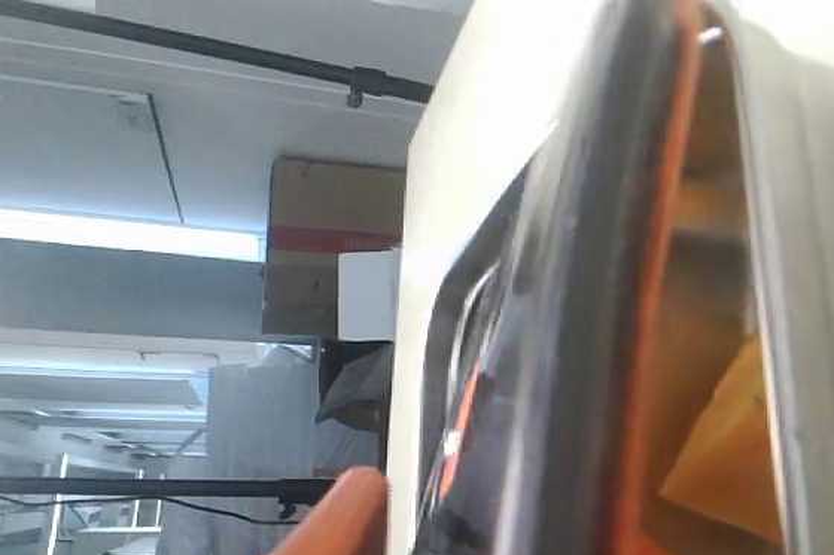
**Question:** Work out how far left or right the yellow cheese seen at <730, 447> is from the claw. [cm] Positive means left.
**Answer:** -4.8

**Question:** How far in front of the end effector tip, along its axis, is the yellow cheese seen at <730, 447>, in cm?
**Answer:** 1.8

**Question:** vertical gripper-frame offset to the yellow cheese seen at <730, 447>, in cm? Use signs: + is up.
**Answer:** 0.4

